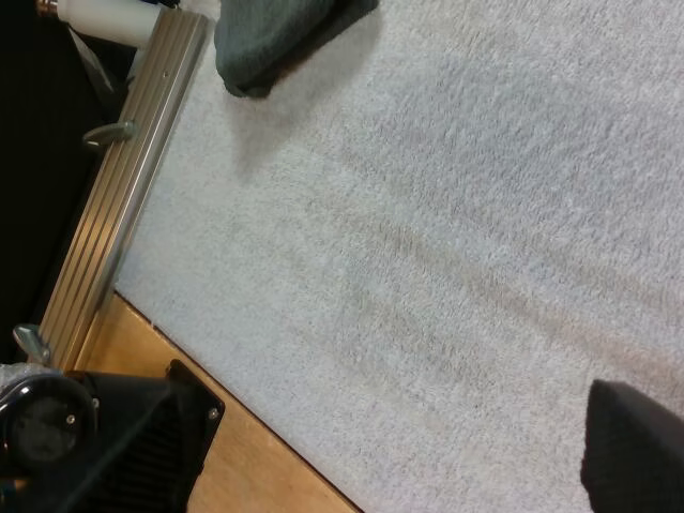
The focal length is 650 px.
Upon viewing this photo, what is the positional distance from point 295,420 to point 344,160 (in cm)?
17.6

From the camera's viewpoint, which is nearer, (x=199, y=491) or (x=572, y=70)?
(x=572, y=70)

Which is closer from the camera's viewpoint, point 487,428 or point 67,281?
point 487,428

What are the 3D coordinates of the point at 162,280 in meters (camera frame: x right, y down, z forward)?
(-0.156, 0.021, 0.569)

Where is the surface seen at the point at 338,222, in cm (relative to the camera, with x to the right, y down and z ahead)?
(-0.2, -2.3, 43.3)

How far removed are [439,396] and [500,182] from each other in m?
0.121

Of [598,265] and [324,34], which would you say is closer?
[598,265]

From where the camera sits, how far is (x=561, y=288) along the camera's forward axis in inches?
12.46

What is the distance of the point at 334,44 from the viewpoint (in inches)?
18.66

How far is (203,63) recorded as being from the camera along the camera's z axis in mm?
597

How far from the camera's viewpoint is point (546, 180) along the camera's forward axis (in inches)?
13.17

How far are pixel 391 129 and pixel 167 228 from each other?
25.2 centimetres

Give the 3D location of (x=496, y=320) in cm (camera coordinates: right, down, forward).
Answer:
(8.0, 3.3, 33.7)

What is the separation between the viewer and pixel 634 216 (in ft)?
0.984

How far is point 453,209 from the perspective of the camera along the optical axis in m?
0.371

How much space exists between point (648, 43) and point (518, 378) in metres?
0.173

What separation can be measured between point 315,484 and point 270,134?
0.850 feet

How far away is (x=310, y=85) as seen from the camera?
19.01 inches

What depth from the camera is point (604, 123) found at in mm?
320

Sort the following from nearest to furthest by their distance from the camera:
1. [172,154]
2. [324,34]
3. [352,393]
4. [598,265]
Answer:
[598,265] < [352,393] < [324,34] < [172,154]

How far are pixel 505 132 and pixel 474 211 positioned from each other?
4.6cm

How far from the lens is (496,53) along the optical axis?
0.374 metres

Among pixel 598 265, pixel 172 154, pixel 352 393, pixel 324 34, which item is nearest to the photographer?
pixel 598 265
